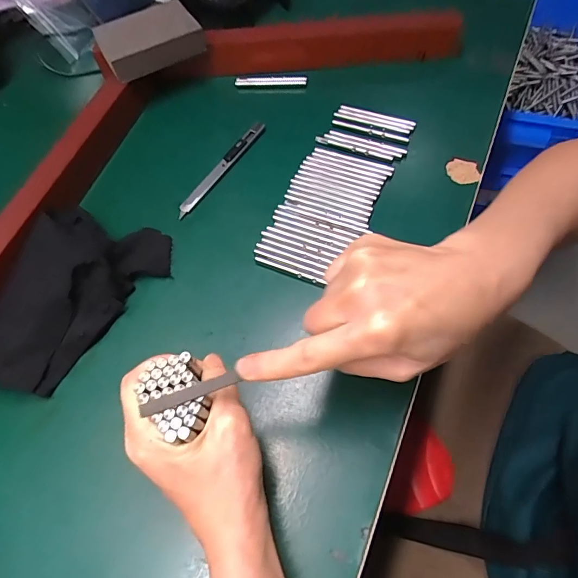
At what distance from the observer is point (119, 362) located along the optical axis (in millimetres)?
320

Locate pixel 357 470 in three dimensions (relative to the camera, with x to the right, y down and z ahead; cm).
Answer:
(4.4, 11.6, 26.7)

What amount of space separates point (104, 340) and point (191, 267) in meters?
0.090

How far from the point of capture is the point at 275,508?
10.26 inches

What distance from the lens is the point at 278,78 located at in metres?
0.458

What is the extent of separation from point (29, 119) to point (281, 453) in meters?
0.566

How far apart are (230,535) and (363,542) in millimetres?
86

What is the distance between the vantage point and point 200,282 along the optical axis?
34.7 centimetres

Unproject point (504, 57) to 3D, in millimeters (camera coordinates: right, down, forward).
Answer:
(243, -262, 472)

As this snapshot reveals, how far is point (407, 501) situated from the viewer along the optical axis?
52.4 cm

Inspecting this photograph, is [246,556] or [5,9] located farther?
[5,9]

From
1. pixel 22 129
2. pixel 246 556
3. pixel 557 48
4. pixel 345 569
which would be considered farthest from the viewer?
pixel 557 48

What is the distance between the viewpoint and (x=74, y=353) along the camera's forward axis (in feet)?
1.018

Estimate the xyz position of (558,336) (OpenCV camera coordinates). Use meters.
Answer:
(0.519, 0.092, 0.805)

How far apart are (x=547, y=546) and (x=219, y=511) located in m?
0.278

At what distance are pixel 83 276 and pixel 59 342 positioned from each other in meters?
0.051

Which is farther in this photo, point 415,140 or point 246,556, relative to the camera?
point 415,140

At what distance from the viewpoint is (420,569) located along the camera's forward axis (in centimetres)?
44.8

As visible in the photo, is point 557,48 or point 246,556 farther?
point 557,48

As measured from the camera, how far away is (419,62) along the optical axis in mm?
465

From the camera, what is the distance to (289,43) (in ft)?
1.451

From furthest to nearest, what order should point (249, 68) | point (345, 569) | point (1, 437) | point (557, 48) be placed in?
point (557, 48) → point (249, 68) → point (1, 437) → point (345, 569)

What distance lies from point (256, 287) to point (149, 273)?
91 millimetres
